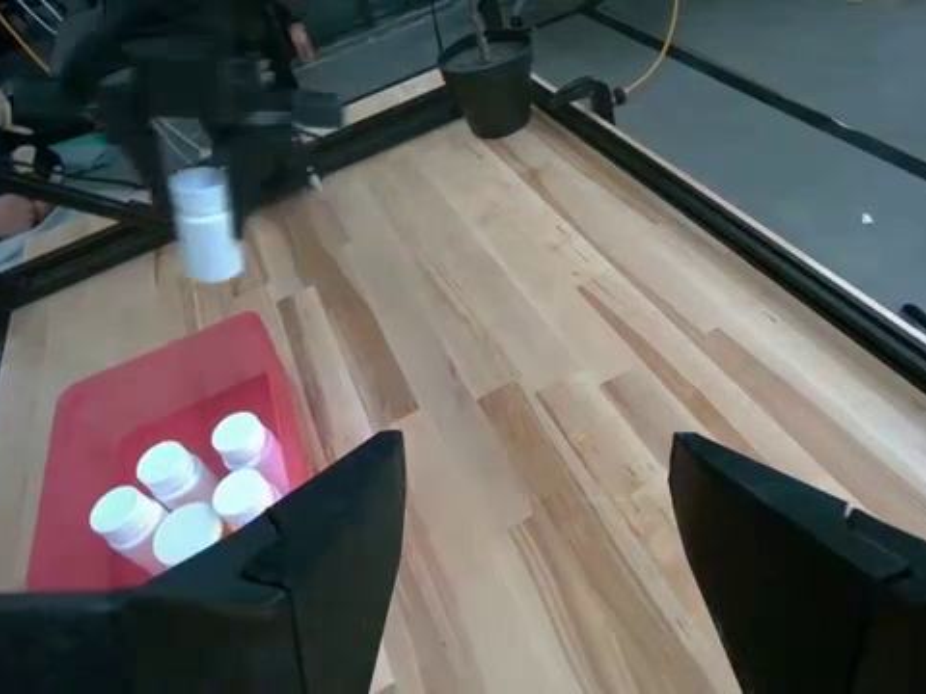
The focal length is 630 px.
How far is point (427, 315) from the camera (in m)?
0.61
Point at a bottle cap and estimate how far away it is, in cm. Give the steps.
Pixel: (191, 529)
Edges: (154, 551), (215, 514)
Size in the image = sqrt((215 - 154)**2 + (551 - 514)**2) = 71 px
Real size ~ 4.6 cm
Depth = focal length * real size / size in the image = 630 * 4.6 / 71 = 40.8 cm
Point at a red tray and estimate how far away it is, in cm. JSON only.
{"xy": [161, 398], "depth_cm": 57.5}
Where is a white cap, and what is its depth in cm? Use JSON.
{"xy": [242, 498], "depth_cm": 41.2}
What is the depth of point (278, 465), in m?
0.48
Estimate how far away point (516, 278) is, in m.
0.61
